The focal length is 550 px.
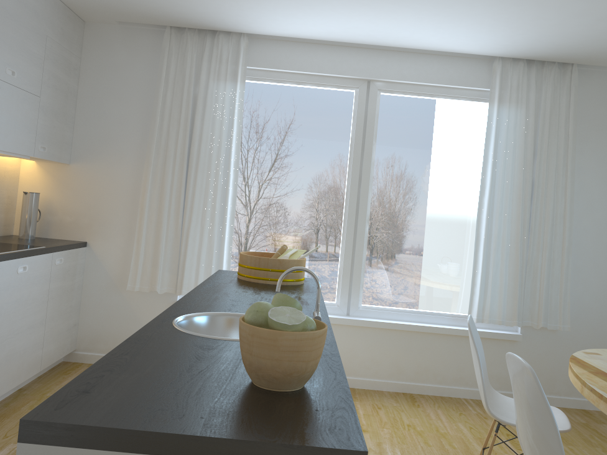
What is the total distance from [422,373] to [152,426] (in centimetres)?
374

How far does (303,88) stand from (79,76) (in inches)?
70.8

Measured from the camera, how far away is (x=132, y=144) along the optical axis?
4351mm

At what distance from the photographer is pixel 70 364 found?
4.32 m

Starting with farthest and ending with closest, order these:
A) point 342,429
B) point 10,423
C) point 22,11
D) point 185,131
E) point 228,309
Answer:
1. point 185,131
2. point 22,11
3. point 10,423
4. point 228,309
5. point 342,429

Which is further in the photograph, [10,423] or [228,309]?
[10,423]

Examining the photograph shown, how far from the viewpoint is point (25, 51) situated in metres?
3.47

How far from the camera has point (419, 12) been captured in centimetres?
349

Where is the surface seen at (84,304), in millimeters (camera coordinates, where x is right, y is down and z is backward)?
(-1730, 606, -4386)

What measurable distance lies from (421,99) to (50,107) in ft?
9.35

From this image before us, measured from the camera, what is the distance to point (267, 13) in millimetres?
3769

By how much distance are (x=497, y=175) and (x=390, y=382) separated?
1.84 m

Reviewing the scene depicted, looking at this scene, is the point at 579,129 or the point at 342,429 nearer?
the point at 342,429

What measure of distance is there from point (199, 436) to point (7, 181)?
3.90 meters

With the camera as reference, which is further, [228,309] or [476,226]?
[476,226]

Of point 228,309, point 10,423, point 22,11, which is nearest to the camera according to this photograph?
point 228,309

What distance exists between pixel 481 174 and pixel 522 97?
0.68 m

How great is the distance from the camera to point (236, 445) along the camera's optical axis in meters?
0.97

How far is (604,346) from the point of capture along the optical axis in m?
4.44

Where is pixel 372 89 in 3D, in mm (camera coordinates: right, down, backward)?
(559, -1124, -4419)

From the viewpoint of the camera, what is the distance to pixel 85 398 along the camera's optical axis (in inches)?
42.8

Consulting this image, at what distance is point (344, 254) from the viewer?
4.46 meters

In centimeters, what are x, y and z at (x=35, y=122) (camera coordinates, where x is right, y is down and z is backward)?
(-183, -72, -372)
